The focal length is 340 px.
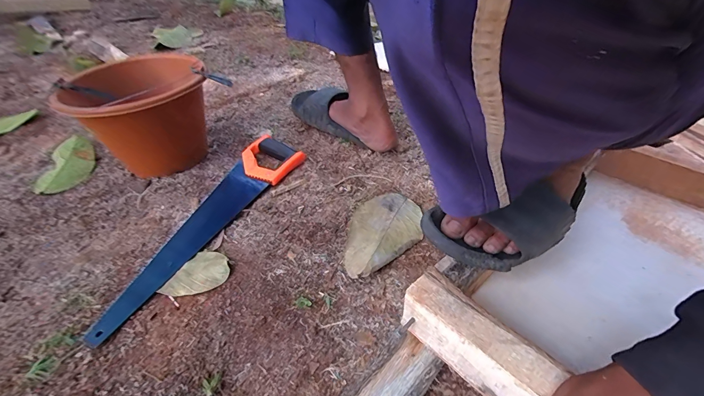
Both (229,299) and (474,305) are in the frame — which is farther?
(229,299)

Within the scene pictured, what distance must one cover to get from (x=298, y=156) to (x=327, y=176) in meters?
0.078

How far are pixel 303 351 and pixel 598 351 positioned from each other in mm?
314

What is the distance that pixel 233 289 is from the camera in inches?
17.82

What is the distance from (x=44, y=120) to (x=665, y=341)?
124.5 cm

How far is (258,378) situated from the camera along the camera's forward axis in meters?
0.369

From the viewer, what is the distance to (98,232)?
0.542m

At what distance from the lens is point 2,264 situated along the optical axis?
0.498 metres

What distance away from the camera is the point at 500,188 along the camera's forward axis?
11.56 inches

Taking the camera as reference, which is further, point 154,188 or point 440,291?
point 154,188

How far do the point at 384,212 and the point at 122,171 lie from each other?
1.793 ft

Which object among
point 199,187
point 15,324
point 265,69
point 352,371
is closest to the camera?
point 352,371

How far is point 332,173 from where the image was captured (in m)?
0.645

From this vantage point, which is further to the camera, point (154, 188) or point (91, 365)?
point (154, 188)

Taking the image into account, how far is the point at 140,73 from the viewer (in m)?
0.738

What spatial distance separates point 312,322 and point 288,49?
1095 mm

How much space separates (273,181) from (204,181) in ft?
0.457

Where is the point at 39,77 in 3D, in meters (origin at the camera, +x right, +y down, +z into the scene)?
(-1.032, -0.397, 1.108)

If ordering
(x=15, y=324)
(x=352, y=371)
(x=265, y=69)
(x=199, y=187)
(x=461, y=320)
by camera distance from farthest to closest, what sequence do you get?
(x=265, y=69) > (x=199, y=187) > (x=15, y=324) > (x=352, y=371) > (x=461, y=320)

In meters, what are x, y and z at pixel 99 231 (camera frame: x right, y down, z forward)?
(-0.409, 0.055, 0.544)

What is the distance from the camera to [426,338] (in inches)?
13.66

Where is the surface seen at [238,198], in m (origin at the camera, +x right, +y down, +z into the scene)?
(-0.200, 0.000, 0.591)

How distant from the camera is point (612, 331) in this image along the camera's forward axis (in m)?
0.375
